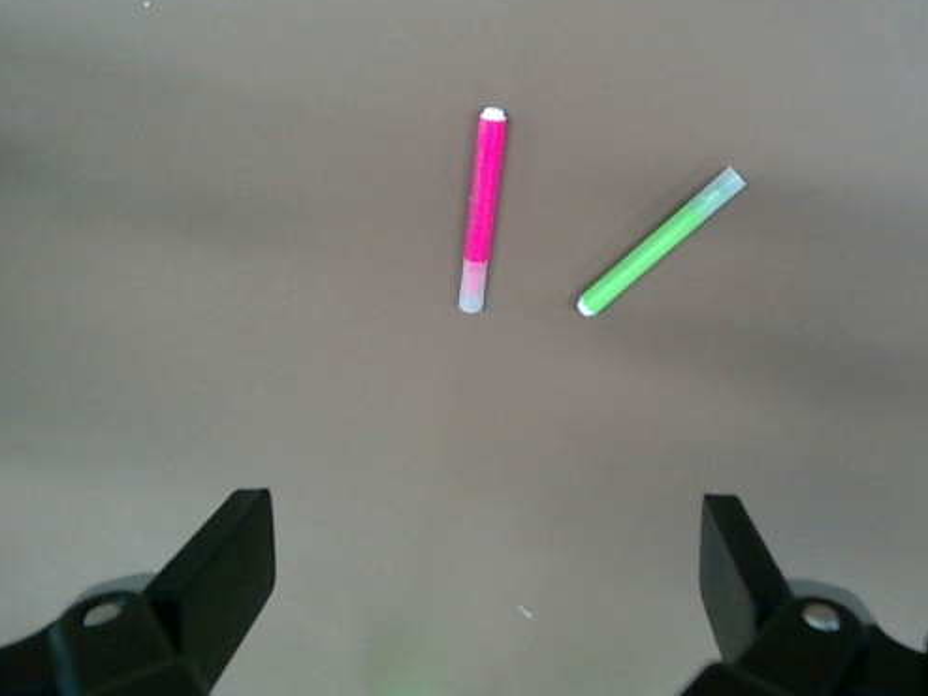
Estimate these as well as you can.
How far into the scene is the lime green pen @ (682, 224), counting from the camera?
[a] 1204 mm
[b] 739 mm
[c] 454 mm
[d] 1960 mm
c
Is the gripper more to the left than the lime green pen @ (682, 224) is?
[a] Yes
[b] No
a
In the gripper frame, how far must I translate up or down so I'm aligned with the lime green pen @ (682, 224)?
[a] 40 mm up
[b] 40 mm down
a
